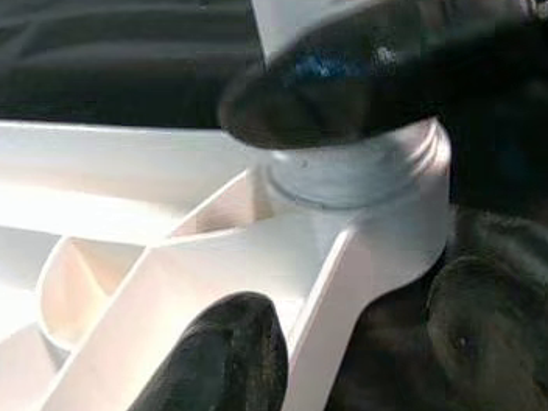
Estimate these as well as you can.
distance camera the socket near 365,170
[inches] 6.4 inches.
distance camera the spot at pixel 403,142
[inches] 6.4 inches.
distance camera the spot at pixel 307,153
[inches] 6.4 inches.
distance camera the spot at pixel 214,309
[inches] 3.6 inches.
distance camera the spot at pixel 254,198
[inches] 7.1 inches.
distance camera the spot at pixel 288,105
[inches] 5.3 inches.
